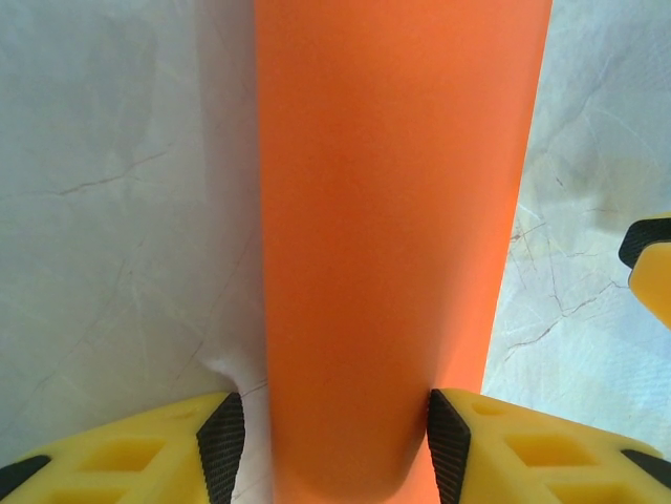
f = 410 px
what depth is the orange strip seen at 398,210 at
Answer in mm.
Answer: Looks like 87 mm.
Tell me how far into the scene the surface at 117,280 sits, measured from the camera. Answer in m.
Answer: Depth: 0.070 m.
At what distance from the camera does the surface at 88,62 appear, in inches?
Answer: Roughly 2.3 in from the viewpoint.
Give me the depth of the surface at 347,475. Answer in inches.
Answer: The camera is 4.1 in from the surface at 347,475.
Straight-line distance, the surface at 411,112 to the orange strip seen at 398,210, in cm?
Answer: About 2.0 cm.
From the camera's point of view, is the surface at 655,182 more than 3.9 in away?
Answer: Yes
